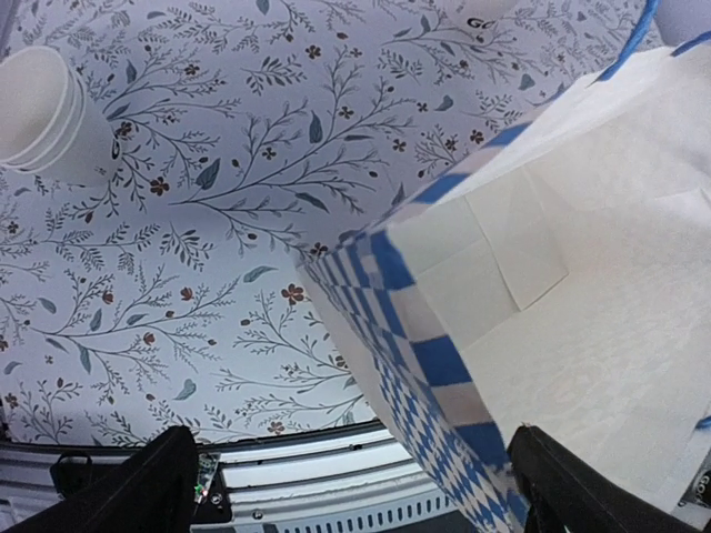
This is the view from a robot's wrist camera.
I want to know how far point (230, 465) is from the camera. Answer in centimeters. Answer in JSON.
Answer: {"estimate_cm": 31.7}
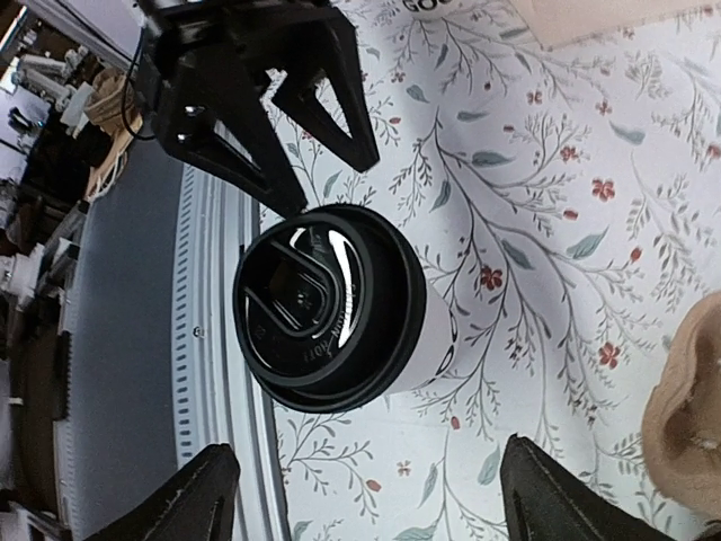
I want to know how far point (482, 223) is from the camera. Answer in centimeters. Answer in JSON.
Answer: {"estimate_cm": 24.7}
